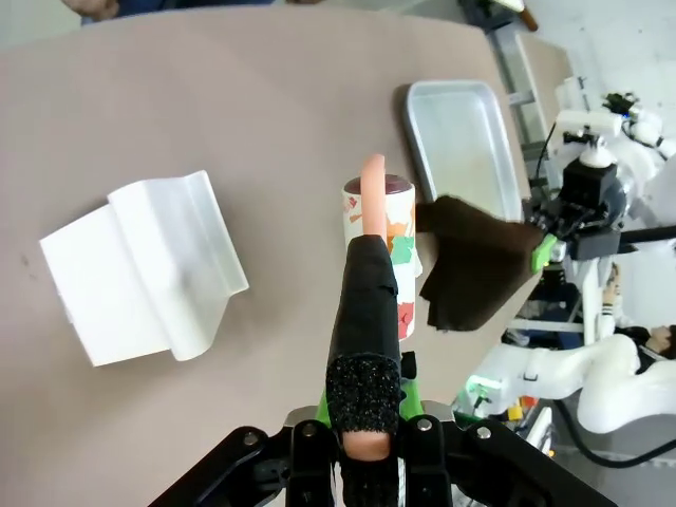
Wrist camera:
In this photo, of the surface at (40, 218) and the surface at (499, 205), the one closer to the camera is the surface at (40, 218).
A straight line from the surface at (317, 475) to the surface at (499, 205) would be 69.5 centimetres long.
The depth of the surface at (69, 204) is 23.3 centimetres.
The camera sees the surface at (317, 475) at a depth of 8.1 centimetres.
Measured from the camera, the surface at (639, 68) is 217.4 centimetres away.
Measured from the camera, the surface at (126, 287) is 21.6 centimetres away.
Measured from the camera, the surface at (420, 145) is 47.7 centimetres away.
